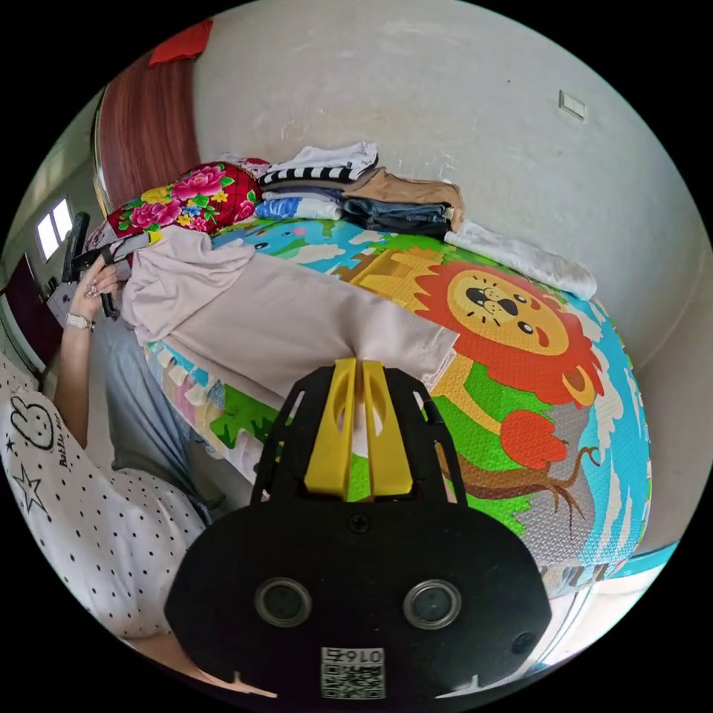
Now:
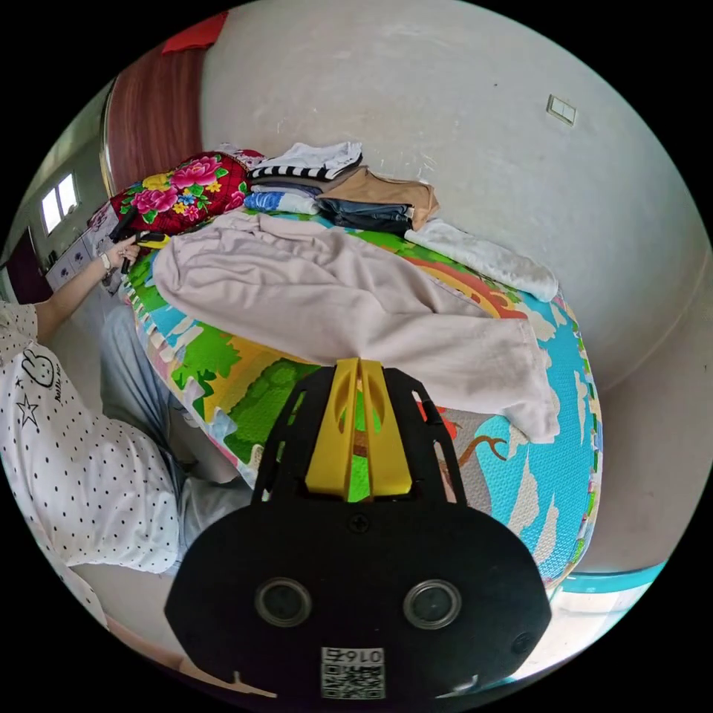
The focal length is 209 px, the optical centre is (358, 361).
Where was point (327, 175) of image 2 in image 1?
[351, 175]
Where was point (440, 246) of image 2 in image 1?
[484, 248]
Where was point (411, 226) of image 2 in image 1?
[450, 228]
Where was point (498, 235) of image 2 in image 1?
[524, 233]
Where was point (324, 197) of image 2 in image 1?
[354, 197]
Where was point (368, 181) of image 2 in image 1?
[391, 182]
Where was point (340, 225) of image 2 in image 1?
[372, 229]
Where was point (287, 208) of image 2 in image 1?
[306, 214]
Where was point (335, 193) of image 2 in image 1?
[363, 193]
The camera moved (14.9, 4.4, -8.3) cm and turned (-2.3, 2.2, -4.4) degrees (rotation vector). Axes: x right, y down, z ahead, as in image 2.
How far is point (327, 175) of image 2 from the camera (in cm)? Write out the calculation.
In image 1: (351, 175)
Lens distortion: too large to triangulate
Depth by eye: about 75.4 cm
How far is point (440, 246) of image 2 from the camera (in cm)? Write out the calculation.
In image 1: (484, 248)
Lens distortion: too large to triangulate
Depth by eye: about 71.4 cm
